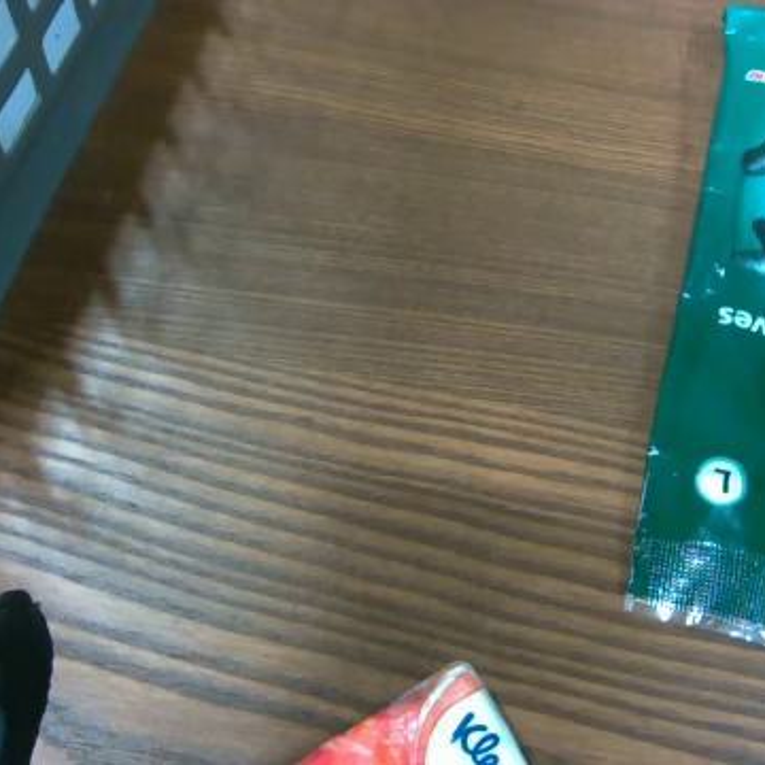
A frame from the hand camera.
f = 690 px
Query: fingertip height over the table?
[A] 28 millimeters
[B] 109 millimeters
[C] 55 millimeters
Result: [B] 109 millimeters
